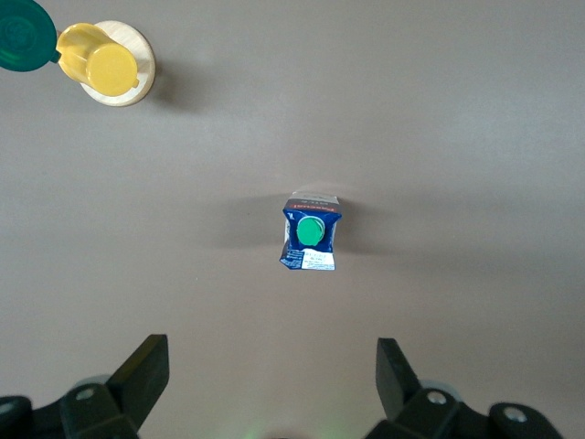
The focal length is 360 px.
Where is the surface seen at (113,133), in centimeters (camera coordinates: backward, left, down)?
(-60.9, 31.4, -15.5)

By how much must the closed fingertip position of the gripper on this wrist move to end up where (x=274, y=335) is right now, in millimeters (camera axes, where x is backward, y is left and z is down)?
(-495, 28, 146)

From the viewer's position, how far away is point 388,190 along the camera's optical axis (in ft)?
1.964

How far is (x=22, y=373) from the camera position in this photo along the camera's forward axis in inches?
27.78

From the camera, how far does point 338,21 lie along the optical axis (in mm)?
555

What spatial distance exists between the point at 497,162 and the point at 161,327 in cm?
66.6

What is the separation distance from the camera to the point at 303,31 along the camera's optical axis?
0.561 meters

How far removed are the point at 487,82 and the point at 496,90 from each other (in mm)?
19

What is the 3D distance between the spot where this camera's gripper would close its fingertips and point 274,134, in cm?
47.8

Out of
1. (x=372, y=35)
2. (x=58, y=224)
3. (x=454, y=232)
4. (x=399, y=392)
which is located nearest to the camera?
(x=399, y=392)

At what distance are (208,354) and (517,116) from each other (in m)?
0.681

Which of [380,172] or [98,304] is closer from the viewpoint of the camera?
[380,172]

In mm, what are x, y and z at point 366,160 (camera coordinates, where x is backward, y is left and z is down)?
(-592, -118, -105)

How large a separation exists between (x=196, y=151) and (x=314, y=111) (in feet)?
0.693

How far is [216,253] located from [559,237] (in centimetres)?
59.3

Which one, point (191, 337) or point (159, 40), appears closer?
point (159, 40)

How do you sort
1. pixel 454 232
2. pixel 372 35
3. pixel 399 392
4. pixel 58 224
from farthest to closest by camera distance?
pixel 58 224, pixel 454 232, pixel 372 35, pixel 399 392

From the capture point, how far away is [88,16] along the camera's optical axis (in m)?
0.575

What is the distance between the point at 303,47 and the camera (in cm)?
56.5

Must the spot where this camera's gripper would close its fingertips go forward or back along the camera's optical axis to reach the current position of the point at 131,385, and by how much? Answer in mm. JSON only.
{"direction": "back", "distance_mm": 48}

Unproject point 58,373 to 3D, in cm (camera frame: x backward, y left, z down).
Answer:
(-70.1, 47.4, 30.0)

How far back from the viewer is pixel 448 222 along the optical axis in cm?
60.2

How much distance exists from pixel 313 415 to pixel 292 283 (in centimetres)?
27.4

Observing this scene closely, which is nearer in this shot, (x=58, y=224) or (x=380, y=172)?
(x=380, y=172)

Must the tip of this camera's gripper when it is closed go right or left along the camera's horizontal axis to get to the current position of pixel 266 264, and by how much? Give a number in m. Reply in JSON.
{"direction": "left", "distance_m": 0.041}

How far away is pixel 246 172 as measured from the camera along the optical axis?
0.608 metres

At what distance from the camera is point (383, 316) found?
0.640m
